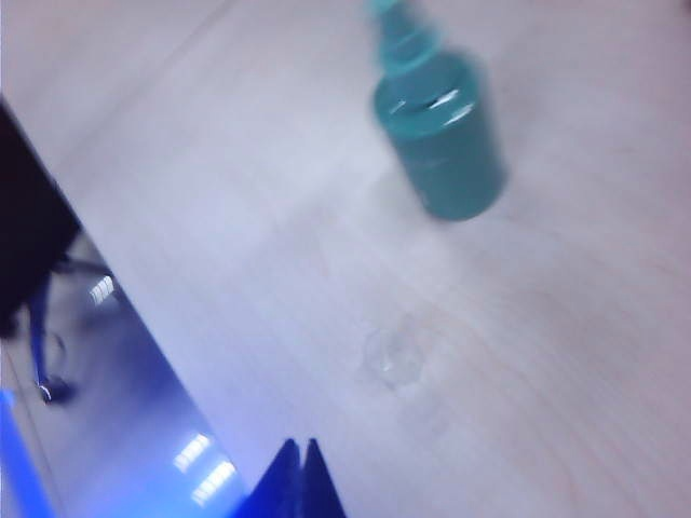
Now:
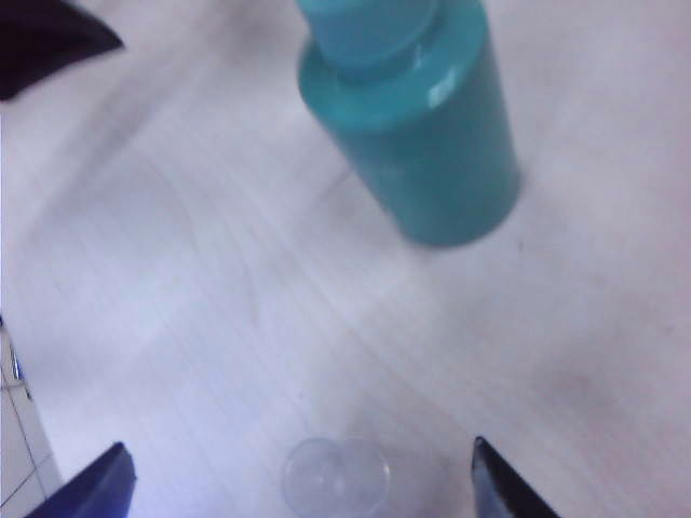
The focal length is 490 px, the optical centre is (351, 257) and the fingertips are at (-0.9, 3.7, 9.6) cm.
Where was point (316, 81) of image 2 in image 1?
[384, 107]
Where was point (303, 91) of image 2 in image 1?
[377, 111]
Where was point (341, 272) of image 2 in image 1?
[385, 236]
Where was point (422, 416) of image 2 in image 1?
[445, 324]
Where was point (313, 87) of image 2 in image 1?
[382, 110]
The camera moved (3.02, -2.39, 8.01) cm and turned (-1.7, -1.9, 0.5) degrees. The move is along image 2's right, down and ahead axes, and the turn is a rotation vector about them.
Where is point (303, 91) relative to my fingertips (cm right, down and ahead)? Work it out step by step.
In image 1: (377, 111)
Lens distortion: small
Without the rotation = (377, 111) rotated by (1.7, 1.9, -0.5) degrees = (392, 94)
Disparity in x = 392 - 303 = 89 px
Pixels from centre = 392 - 351 = 41 px
Depth = (focal length * move right - pixels from centre * move ahead) / disparity = (490 * 3.02 - 41 * 8.01) / 89 = (1479.8 - 328.41) / 89 = 1151.39 / 89 = 12.9 cm
Right of the camera = (x - centre x) * depth / focal length = (303 - 351) * 12.9 / 490 = -1.3 cm
Down from the camera = (y - centre y) * depth / focal length = (91 - 257) * 12.9 / 490 = -4.4 cm
From the fingertips = (right, down, depth) - fingertips = (-1.3, -4.4, 12.9) - (-0.9, 3.7, 9.6) = (-0.4, -8.1, 3.3) cm
Is that point where the fingertips would close? no
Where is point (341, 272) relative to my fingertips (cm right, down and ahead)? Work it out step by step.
In image 1: (385, 236)
Lens distortion: small
Without the rotation = (385, 236) rotated by (1.7, 1.9, -0.5) degrees = (401, 221)
Disparity in x = 401 - 341 = 60 px
Pixels from centre = 401 - 351 = 50 px
Depth = (focal length * move right - pixels from centre * move ahead) / disparity = (490 * 3.02 - 50 * 8.01) / 60 = (1479.8 - 400.5) / 60 = 1079.3 / 60 = 18.0 cm
Right of the camera = (x - centre x) * depth / focal length = (341 - 351) * 18.0 / 490 = -0.4 cm
Down from the camera = (y - centre y) * depth / focal length = (272 - 257) * 18.0 / 490 = 0.6 cm
From the fingertips = (right, down, depth) - fingertips = (-0.4, 0.6, 18.0) - (-0.9, 3.7, 9.6) = (0.5, -3.1, 8.4) cm
Is that point where the fingertips would close? no
